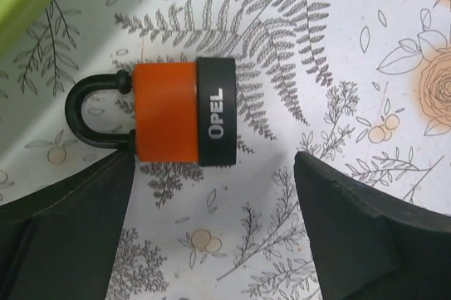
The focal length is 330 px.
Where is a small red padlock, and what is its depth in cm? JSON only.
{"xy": [184, 100], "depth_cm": 12.8}
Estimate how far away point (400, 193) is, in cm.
17.6
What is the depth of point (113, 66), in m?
0.145
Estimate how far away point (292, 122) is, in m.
0.161
